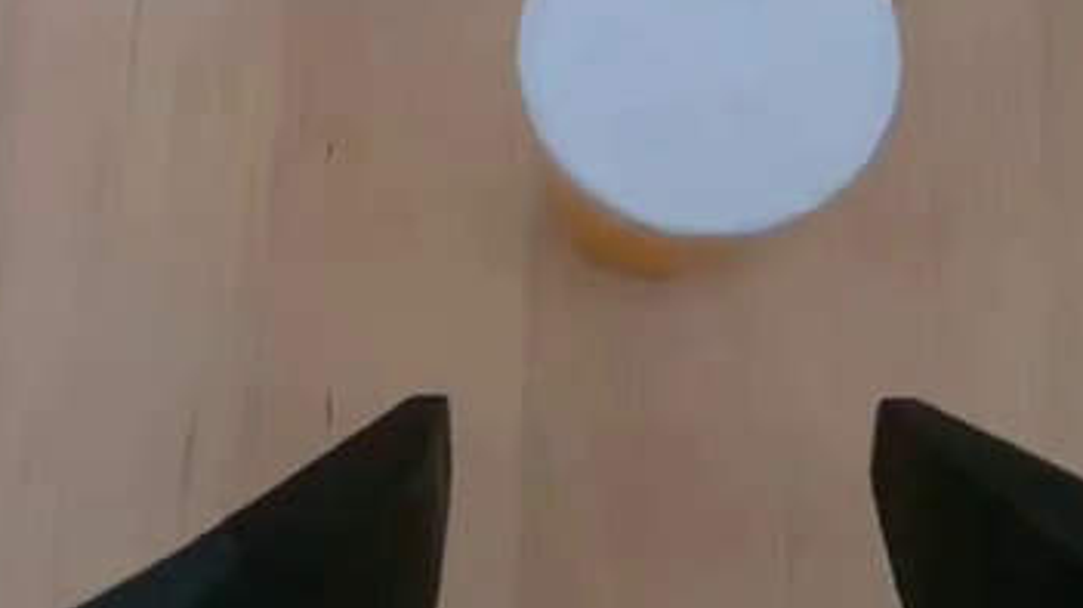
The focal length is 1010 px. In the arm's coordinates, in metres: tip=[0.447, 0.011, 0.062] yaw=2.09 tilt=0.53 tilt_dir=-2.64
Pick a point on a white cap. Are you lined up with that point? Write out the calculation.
White cap: pixel (711, 29)
Where the gripper would land: (623, 448)
Error right in the image ≈ 0.006 m
Error up in the image ≈ 0.048 m
Image right, in the arm's axes = (cos(yaw), sin(yaw)) = (cos(2.09), sin(2.09)) = (-0.496, 0.868)
Image up, in the arm's axes = (-sin(yaw), cos(yaw)) = (-0.868, -0.496)
Move = error right × image right + error up × image up = 0.006 × (-0.496, 0.868) + 0.048 × (-0.868, -0.496) = (-0.045, -0.019) m
Target = tip + move = (0.447, 0.011) + (-0.045, -0.019) = (0.402, -0.008) m
Length of the move = √((-0.045)² + (-0.019)²) = 0.049 m
Lined up (within 0.02 m)? 0.049 ≥ 0.02, so no
